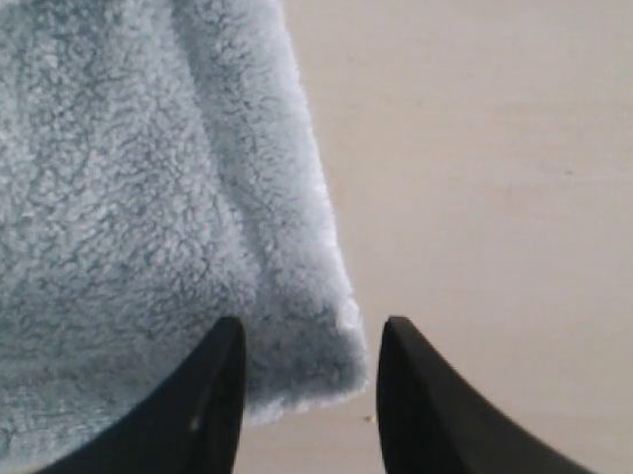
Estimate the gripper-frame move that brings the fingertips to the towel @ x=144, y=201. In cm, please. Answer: 3.8 cm left, 2.9 cm up and 1.8 cm forward
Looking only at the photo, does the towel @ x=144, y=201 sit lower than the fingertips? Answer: no
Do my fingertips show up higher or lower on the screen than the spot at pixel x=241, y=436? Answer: higher
